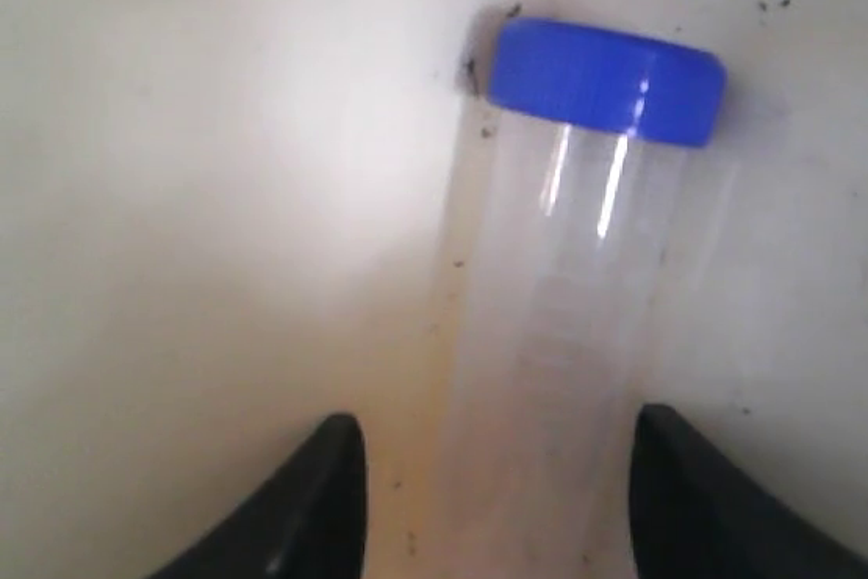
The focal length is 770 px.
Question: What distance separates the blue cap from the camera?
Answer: 0.10 m

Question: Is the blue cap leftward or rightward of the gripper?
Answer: right

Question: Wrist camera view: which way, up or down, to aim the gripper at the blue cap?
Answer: up

